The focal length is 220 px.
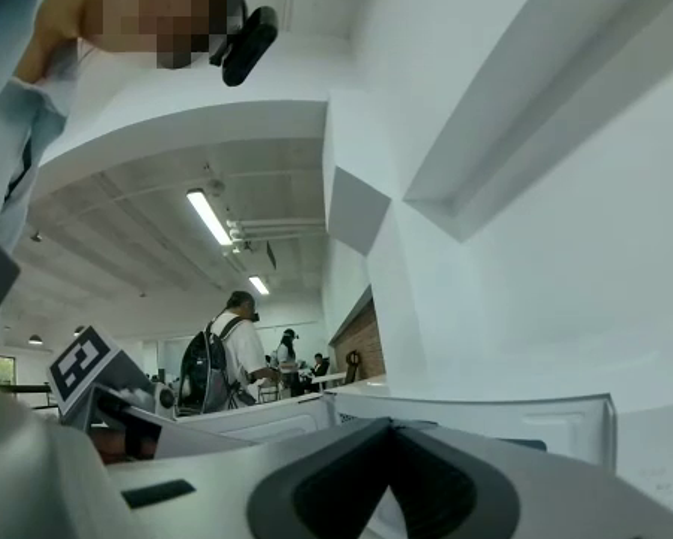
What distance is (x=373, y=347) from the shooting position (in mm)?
1726

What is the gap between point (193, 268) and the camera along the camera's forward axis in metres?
4.231

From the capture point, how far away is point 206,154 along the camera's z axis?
2248mm

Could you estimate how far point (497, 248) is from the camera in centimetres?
45.0

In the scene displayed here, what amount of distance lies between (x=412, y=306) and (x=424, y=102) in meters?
0.507

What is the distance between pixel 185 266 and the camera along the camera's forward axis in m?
4.134

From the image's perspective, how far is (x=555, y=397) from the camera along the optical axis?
8.0 centimetres

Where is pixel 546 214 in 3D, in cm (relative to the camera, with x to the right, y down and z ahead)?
(38.8, -12.5, 31.4)

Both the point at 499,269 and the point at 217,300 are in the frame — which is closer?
the point at 499,269

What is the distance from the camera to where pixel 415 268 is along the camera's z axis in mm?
549

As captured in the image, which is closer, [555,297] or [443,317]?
[555,297]

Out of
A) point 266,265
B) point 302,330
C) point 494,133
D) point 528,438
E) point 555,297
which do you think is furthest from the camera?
point 302,330

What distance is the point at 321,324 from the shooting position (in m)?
4.672

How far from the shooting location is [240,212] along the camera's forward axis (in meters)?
3.169

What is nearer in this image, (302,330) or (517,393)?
(517,393)

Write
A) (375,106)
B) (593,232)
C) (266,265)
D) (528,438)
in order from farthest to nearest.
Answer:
(266,265), (375,106), (593,232), (528,438)

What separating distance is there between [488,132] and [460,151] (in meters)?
0.080

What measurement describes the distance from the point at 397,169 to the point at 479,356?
0.583 meters

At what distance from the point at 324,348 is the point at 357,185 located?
4.253 meters

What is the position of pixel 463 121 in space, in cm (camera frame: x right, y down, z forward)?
(24.0, -31.7, 38.4)

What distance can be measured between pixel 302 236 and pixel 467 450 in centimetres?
328.3

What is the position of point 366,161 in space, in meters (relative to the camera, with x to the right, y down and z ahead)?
(0.082, -0.335, 0.680)

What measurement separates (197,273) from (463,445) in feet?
17.180
